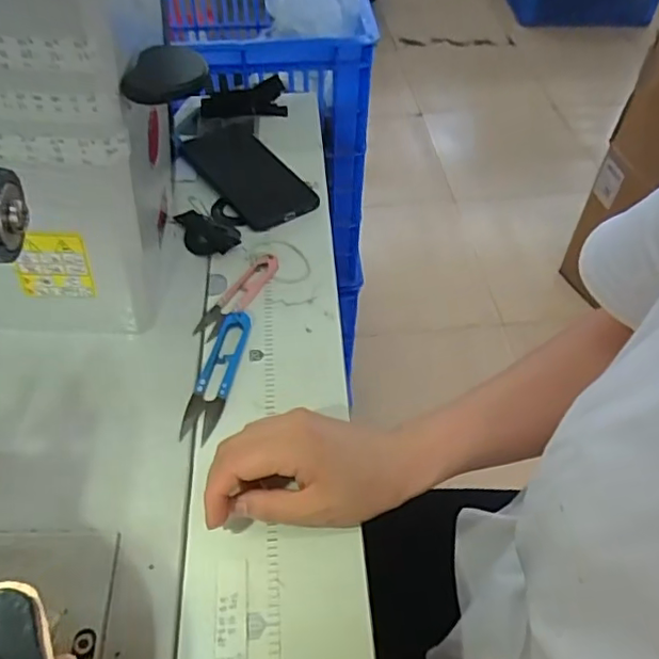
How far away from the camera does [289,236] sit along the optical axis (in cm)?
56.3

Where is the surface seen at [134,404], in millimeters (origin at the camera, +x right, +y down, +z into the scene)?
(-143, 55, 442)

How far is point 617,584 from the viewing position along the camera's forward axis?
0.247 meters

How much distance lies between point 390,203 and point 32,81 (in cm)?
150.3

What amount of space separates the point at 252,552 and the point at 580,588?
19.8 cm

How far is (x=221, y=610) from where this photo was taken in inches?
14.02

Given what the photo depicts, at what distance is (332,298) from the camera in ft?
1.680

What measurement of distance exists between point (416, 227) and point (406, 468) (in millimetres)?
1495

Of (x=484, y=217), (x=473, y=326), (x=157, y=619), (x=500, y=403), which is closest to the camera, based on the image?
(x=157, y=619)

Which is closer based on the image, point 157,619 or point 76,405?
point 157,619

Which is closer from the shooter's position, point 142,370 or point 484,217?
point 142,370

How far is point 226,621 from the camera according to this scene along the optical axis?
35.3 centimetres

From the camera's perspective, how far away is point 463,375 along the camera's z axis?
4.558ft

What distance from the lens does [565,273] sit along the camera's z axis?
152.5 cm

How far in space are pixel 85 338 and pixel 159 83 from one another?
217 mm

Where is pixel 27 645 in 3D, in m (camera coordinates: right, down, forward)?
(-0.092, 0.097, 0.184)

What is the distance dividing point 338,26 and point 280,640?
0.704 m

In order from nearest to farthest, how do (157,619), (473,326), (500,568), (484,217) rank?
1. (157,619)
2. (500,568)
3. (473,326)
4. (484,217)

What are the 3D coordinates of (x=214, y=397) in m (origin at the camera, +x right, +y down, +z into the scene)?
(-0.086, 0.051, 0.453)

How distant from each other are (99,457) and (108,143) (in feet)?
0.672

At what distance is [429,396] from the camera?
1.366 meters

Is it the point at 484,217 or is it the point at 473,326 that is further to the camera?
the point at 484,217

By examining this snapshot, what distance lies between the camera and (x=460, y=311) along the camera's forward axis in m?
1.969
